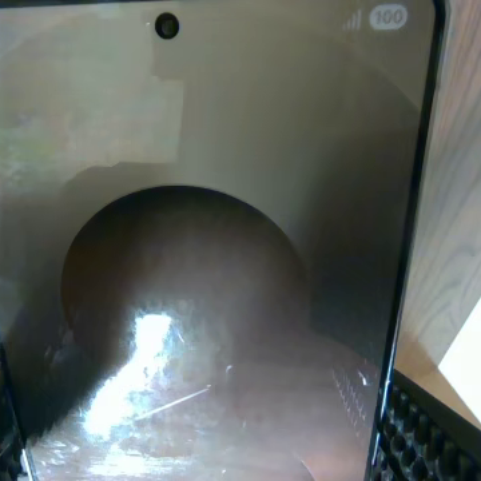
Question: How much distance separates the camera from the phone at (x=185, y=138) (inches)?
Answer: 2.8 inches

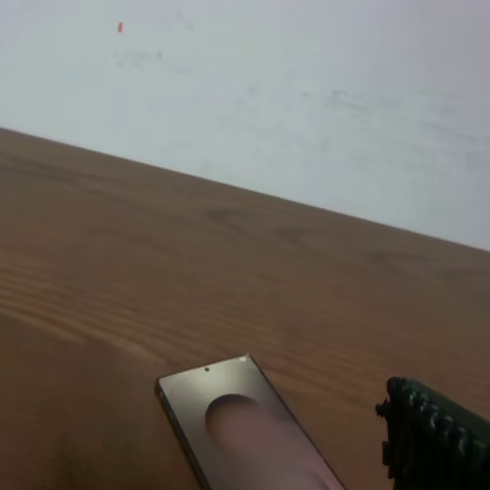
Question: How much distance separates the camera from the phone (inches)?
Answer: 10.9 inches

